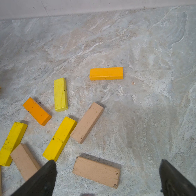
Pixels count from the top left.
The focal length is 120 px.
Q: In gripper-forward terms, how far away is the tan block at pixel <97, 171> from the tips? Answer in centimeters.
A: 7.7
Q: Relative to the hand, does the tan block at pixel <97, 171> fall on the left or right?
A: left
